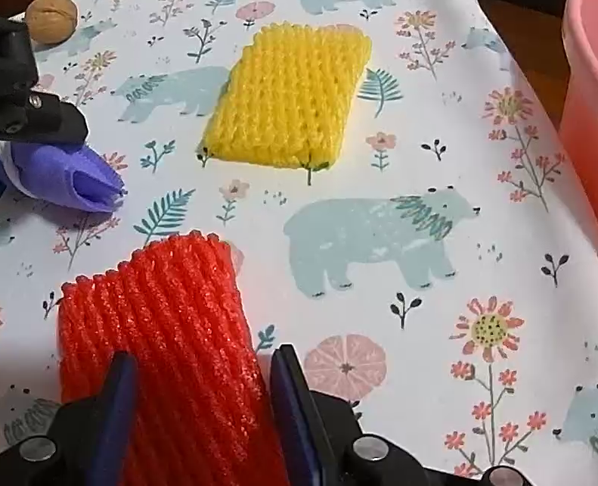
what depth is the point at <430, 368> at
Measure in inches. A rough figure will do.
around 5 inches
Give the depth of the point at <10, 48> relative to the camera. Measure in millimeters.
around 98 millimeters
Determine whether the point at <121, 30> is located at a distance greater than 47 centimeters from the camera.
no
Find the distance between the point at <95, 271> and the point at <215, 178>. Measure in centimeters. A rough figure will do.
around 6 centimeters
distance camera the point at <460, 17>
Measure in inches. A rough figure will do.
around 8 inches
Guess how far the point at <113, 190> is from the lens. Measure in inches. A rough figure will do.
around 7 inches
